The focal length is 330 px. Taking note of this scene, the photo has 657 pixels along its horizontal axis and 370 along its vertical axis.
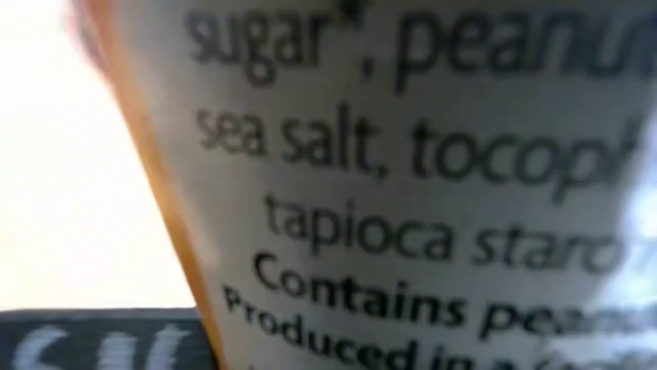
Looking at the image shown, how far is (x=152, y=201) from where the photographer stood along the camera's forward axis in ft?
0.942

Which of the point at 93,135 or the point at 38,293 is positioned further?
the point at 93,135

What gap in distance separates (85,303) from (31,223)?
68 millimetres

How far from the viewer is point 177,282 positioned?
11.23 inches

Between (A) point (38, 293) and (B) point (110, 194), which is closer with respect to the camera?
(A) point (38, 293)

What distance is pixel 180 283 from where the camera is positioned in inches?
11.25

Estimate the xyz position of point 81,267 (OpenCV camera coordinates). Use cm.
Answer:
(-18.3, 6.0, 24.3)

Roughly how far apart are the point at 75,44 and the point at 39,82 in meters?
0.046

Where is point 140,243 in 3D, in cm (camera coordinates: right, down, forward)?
(-15.7, 4.6, 27.3)

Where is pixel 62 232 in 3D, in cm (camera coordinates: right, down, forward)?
(-19.5, 3.3, 24.0)

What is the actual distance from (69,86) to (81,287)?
0.158m

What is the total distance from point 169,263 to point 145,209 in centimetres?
5.1

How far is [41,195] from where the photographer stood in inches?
9.35

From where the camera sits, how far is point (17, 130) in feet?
0.780

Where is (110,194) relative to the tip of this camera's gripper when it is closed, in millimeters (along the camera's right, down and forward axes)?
(-188, -12, 158)

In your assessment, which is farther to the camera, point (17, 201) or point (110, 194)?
point (110, 194)

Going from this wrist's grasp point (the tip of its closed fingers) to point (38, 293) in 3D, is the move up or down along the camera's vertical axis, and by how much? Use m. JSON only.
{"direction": "down", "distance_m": 0.054}

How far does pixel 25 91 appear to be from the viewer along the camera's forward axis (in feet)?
0.807

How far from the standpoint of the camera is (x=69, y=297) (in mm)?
234

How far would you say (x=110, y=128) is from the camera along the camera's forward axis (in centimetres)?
27.9

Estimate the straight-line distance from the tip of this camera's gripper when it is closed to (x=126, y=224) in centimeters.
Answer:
23.9

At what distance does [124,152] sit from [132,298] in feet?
0.396

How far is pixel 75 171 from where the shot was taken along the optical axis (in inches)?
10.03

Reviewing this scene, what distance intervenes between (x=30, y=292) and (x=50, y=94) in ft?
0.485
